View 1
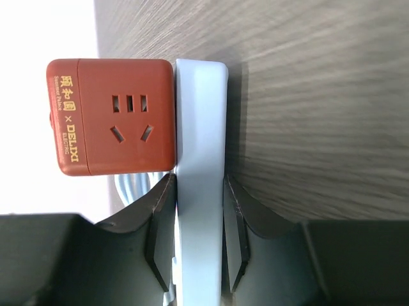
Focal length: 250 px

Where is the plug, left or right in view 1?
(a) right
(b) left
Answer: (b) left
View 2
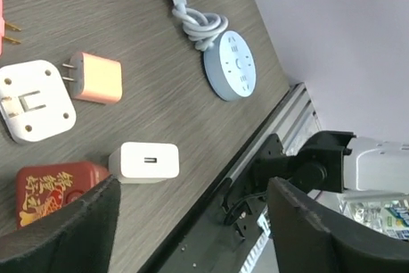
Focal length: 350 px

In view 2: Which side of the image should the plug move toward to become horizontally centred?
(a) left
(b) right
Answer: (b) right
